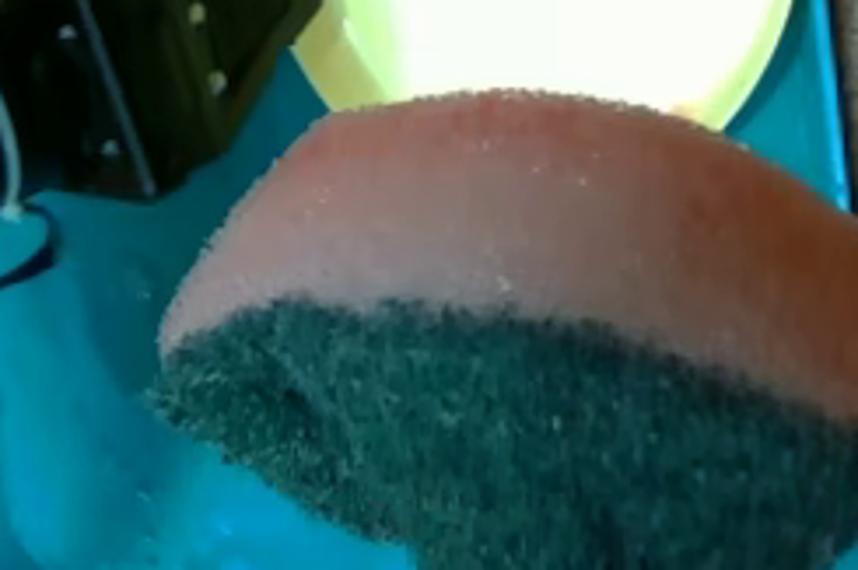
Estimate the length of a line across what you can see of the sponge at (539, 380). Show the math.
Real size ≈ 3.3 cm
Edge pixels: (395, 540), (747, 151)
Size in pixels = sqrt((747 - 395)^2 + (540 - 151)^2) = 525 px
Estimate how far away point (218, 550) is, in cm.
46.7
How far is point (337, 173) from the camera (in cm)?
7.2
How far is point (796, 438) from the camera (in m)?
0.07
